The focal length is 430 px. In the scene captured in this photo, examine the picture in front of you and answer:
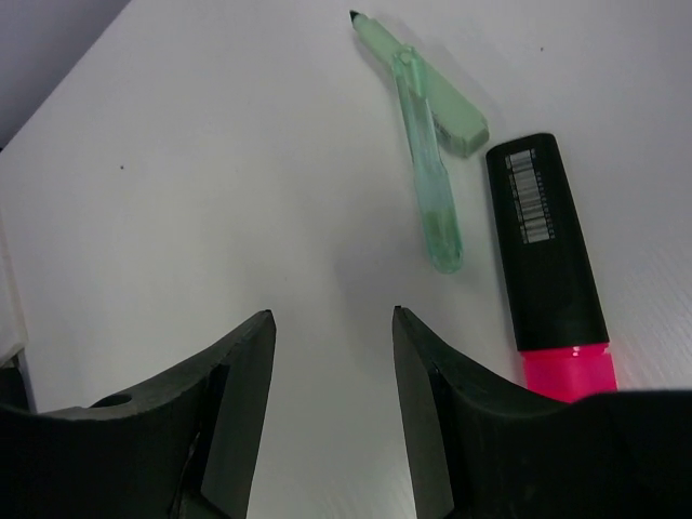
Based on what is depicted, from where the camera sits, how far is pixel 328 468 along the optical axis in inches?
7.06

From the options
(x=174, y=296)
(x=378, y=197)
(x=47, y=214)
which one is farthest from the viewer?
(x=47, y=214)

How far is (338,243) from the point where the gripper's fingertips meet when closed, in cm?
4.8

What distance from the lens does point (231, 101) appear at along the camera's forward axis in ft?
0.745

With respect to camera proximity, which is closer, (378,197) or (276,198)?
(378,197)

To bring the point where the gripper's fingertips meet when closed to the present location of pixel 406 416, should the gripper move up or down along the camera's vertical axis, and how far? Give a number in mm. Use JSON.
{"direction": "down", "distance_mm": 24}

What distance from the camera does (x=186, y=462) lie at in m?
0.070

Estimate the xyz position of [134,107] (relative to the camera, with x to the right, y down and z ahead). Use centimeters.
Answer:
(-13.3, -9.7, 26.4)

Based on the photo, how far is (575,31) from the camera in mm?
154

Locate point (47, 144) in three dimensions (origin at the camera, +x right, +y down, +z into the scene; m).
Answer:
(-0.218, -0.086, 0.306)

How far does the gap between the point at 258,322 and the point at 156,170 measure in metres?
0.164

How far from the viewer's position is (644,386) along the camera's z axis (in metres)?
0.133

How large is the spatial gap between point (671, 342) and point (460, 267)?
0.070 m

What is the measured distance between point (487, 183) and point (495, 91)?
0.037 m

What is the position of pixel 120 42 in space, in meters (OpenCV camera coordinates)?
(-0.150, -0.145, 0.279)

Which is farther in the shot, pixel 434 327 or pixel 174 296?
pixel 174 296

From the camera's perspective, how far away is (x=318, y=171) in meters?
0.198

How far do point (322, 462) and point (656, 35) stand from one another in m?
0.202

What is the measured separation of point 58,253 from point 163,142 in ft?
0.372

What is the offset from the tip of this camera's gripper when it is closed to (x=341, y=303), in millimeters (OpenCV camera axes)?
(2, -2, 36)

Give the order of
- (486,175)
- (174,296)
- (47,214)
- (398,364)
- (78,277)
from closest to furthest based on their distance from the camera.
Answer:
(398,364) → (486,175) → (174,296) → (78,277) → (47,214)

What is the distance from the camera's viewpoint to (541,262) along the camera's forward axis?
0.455 feet

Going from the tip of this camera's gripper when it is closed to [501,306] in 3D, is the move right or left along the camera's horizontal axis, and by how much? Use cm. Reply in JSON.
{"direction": "right", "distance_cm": 6.1}

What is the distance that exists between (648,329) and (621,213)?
0.126ft

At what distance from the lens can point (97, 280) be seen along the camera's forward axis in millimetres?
262

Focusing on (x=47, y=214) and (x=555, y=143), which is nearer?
(x=555, y=143)

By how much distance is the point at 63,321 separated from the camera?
27.4cm
